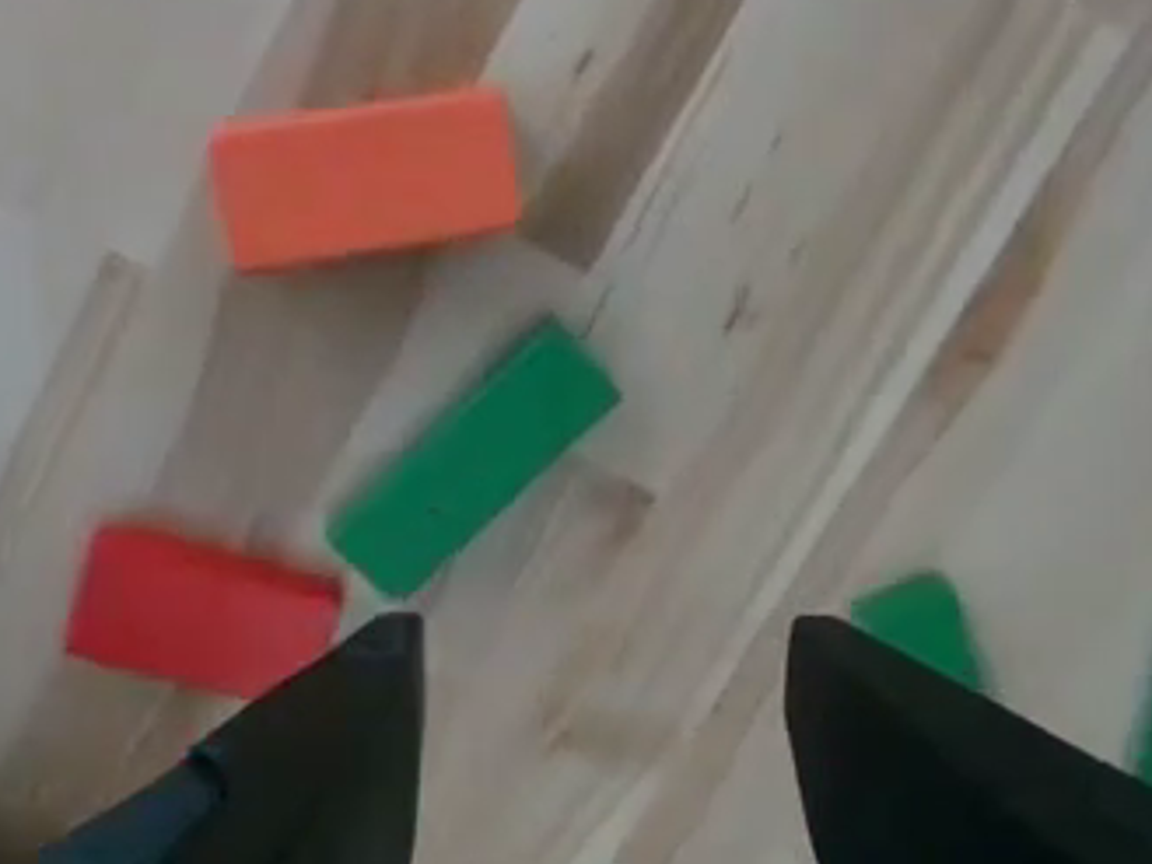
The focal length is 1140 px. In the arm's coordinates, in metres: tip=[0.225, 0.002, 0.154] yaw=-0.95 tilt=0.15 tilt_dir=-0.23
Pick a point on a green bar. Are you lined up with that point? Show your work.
Green bar: at (474, 456)
Going straight down, the gripper lands at: (490, 389)
Gap right in the picture ≈ -0.005 m
Gap up in the picture ≈ -0.015 m
Picture right, in the arm's axes = (cos(yaw), sin(yaw)) = (cos(-0.95), sin(-0.95)) = (0.582, -0.813)
Picture up, in the arm's axes = (-sin(yaw), cos(yaw)) = (0.813, 0.582)
Move = gap right × picture right + gap up × picture up = -0.005 × (0.582, -0.813) + (-0.015) × (0.813, 0.582) = (-0.015, -0.005) m
New position = tip + move = (0.225, 0.002) + (-0.015, -0.005) = (0.210, -0.003) m
Distance to move = √((-0.015)² + (-0.005)²) = 0.016 m
Lined up (within 0.02 m)? 0.016 < 0.02, so yes
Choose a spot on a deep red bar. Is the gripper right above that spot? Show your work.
Deep red bar: at (204, 606)
Going straight down, the gripper lands at: (490, 389)
Gap right in the picture ≈ -0.069 m
Gap up in the picture ≈ -0.050 m
Picture right, in the arm's axes = (cos(yaw), sin(yaw)) = (cos(-0.95), sin(-0.95)) = (0.582, -0.813)
Picture up, in the arm's axes = (-sin(yaw), cos(yaw)) = (0.813, 0.582)
Move = gap right × picture right + gap up × picture up = -0.069 × (0.582, -0.813) + (-0.050) × (0.813, 0.582) = (-0.081, 0.027) m
New position = tip + move = (0.225, 0.002) + (-0.081, 0.027) = (0.144, 0.029) m
Distance to move = √((-0.081)² + 0.027²) = 0.085 m
Lined up (within 0.02 m)? 0.085 ≥ 0.02, so no
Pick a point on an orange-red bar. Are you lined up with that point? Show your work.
Orange-red bar: at (365, 173)
Going straight down, the gripper lands at: (490, 389)
Gap right in the picture ≈ -0.027 m
Gap up in the picture ≈ 0.050 m
Picture right, in the arm's axes = (cos(yaw), sin(yaw)) = (cos(-0.95), sin(-0.95)) = (0.582, -0.813)
Picture up, in the arm's axes = (-sin(yaw), cos(yaw)) = (0.813, 0.582)
Move = gap right × picture right + gap up × picture up = -0.027 × (0.582, -0.813) + 0.050 × (0.813, 0.582) = (0.025, 0.051) m
New position = tip + move = (0.225, 0.002) + (0.025, 0.051) = (0.250, 0.053) m
Distance to move = √(0.025² + 0.051²) = 0.057 m
Lined up (within 0.02 m)? 0.057 ≥ 0.02, so no
